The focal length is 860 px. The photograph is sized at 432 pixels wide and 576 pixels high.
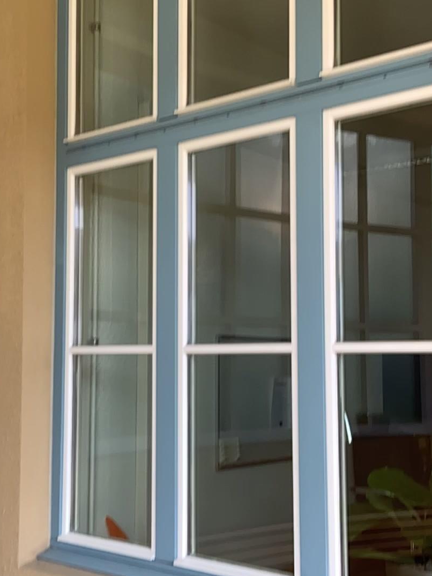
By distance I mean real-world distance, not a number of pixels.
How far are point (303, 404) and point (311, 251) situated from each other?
48 cm

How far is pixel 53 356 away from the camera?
3.42 m

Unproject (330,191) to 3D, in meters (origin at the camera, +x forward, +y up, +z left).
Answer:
(2.73, 0.31, -0.36)

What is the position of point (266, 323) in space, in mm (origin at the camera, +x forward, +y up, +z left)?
(4909, -205, -290)

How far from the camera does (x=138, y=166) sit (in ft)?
12.3

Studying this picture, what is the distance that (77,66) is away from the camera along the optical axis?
12.6ft

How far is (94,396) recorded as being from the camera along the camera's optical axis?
12.2ft

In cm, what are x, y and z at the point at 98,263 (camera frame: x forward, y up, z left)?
(381, 11, 53)

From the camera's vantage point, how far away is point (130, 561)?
10.1 feet

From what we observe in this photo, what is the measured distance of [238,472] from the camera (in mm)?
4618

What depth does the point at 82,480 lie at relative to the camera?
12.1 ft

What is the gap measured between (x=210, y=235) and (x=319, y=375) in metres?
2.00

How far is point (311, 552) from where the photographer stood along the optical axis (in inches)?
107

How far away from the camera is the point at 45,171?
3.40 metres

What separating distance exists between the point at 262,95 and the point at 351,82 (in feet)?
1.07
